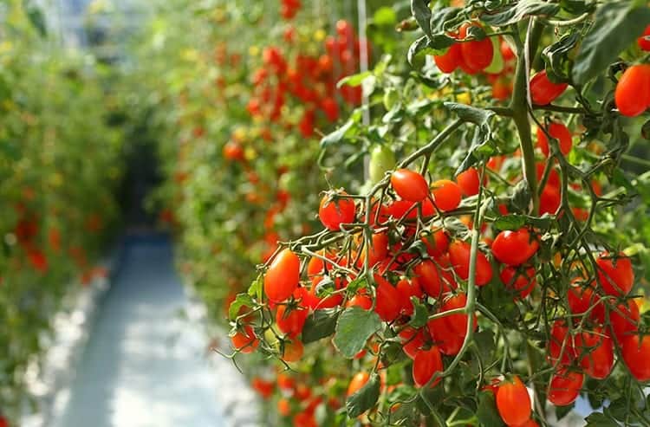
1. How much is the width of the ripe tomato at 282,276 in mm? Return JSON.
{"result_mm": 25}
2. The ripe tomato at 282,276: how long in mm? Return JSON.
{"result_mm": 40}
